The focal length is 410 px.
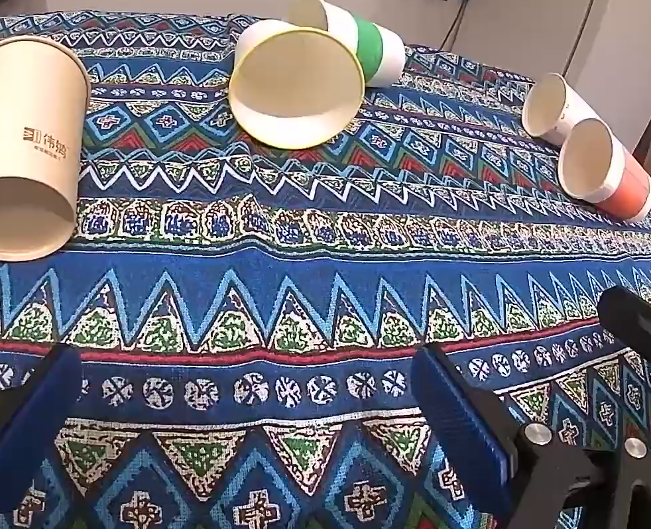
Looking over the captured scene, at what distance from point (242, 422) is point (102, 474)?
0.159ft

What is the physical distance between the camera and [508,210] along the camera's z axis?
0.845ft

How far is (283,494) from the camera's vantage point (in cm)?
11.2

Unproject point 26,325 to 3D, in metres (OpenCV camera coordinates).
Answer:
(-0.106, 0.025, 0.118)

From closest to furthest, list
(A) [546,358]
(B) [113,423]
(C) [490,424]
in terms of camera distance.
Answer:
(C) [490,424] → (B) [113,423] → (A) [546,358]

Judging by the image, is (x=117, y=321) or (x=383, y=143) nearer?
(x=117, y=321)

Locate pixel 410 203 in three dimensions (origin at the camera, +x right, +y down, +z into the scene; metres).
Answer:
(0.049, -0.034, 0.229)

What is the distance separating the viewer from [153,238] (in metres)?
0.162

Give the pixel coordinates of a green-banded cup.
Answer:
(351, 40)

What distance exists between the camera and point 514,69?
36.28 inches

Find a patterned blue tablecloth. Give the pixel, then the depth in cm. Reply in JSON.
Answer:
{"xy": [245, 278], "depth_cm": 16.3}

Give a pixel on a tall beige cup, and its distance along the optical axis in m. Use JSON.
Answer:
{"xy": [17, 146], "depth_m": 0.105}

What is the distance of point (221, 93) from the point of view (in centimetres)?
25.9

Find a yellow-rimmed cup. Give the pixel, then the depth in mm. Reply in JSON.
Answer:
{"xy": [299, 85], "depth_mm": 221}

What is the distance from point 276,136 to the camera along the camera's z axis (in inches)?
9.08

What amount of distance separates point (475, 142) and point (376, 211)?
0.530ft

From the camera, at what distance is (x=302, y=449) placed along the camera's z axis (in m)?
0.124

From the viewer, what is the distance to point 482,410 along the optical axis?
8.4cm

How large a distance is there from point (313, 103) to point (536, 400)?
0.667ft

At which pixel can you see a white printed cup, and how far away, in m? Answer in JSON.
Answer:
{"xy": [553, 108], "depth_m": 0.348}

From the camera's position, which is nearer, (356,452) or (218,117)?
(356,452)

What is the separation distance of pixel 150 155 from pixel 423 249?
0.152 metres

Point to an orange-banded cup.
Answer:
(606, 171)
